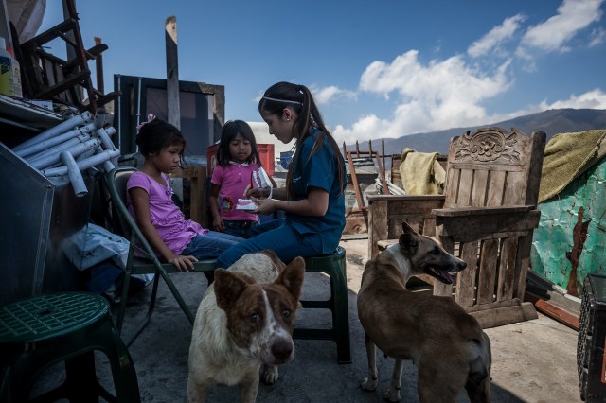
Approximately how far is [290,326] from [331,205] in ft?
3.58

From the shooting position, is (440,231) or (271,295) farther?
(440,231)

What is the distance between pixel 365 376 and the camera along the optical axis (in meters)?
2.50

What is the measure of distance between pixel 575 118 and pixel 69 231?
32329 millimetres

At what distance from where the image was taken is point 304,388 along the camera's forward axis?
2.33 metres

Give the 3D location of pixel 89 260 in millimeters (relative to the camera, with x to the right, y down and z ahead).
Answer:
(-2085, 578, 3266)

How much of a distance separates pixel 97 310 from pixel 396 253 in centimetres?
213

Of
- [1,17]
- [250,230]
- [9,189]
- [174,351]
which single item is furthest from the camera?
[1,17]

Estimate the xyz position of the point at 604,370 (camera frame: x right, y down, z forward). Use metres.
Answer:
(1.79, 1.00, 1.98)

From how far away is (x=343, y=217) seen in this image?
8.35ft

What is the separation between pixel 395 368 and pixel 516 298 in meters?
2.07

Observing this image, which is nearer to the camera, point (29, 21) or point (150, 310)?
point (150, 310)

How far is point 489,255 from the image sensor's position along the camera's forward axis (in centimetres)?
338

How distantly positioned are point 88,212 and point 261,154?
16.3 ft

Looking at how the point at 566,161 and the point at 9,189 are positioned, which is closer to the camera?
the point at 9,189

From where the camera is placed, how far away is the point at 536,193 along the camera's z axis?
11.2 feet

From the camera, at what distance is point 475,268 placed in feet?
11.0

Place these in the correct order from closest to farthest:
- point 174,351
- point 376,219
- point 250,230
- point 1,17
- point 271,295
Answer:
point 271,295
point 174,351
point 250,230
point 376,219
point 1,17

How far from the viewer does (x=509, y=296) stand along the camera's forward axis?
350cm

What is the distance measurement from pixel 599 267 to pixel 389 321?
3362 millimetres

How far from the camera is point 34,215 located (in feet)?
6.62

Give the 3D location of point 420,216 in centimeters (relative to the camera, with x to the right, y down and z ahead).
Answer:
(155, 19, 439)

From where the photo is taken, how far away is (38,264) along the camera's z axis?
6.63ft
